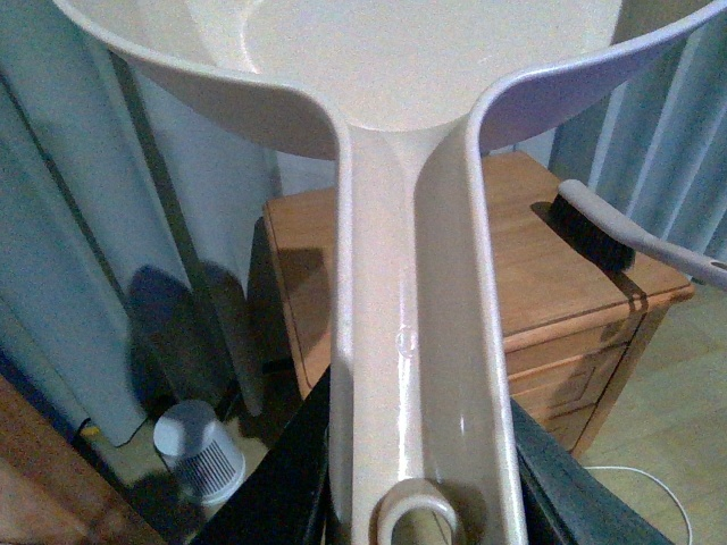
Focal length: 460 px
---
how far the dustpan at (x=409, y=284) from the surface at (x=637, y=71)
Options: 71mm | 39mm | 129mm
71mm
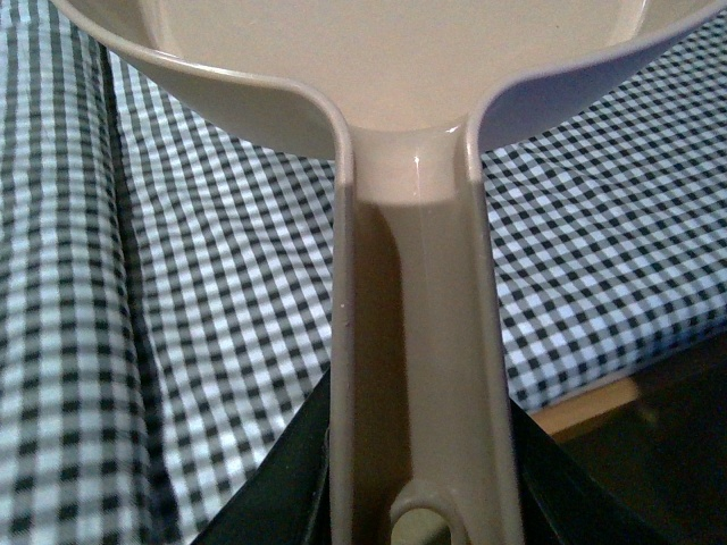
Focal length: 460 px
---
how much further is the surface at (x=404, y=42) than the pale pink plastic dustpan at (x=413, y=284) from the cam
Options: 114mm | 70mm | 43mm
70mm
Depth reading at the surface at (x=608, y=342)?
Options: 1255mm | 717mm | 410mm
410mm
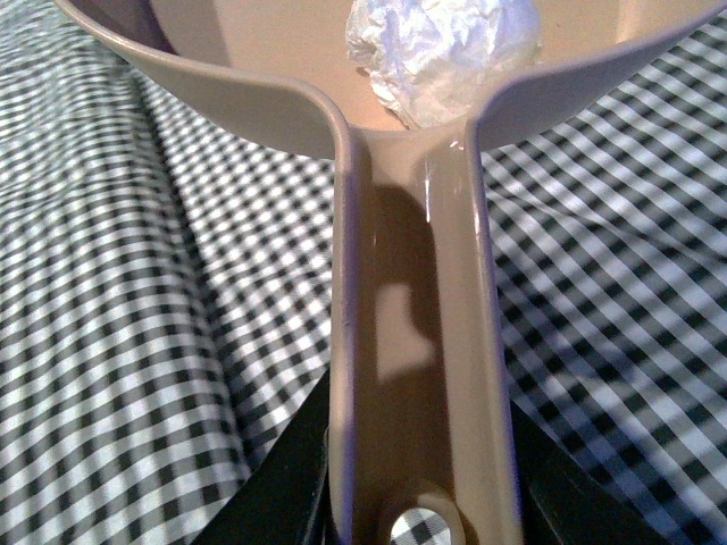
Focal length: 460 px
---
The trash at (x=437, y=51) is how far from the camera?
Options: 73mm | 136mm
136mm
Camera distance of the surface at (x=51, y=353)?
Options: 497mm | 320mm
320mm
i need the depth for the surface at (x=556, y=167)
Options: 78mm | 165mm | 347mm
347mm
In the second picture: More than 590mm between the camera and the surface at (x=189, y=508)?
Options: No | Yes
No
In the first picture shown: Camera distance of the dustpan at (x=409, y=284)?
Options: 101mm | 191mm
101mm
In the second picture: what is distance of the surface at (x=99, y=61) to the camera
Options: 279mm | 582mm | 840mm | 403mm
582mm
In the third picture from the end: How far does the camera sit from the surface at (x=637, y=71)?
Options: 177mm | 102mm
102mm
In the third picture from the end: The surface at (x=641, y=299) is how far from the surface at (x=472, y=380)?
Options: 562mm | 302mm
562mm
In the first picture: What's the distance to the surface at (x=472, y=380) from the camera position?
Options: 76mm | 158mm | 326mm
76mm
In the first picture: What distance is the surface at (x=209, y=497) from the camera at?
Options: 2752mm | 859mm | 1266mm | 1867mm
859mm
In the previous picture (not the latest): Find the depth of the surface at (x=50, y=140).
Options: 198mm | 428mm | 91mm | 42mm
428mm
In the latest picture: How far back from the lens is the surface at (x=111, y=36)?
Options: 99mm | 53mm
99mm
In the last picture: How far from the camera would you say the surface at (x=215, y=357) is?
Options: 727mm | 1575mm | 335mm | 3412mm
335mm
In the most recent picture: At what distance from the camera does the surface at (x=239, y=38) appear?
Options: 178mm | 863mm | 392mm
178mm
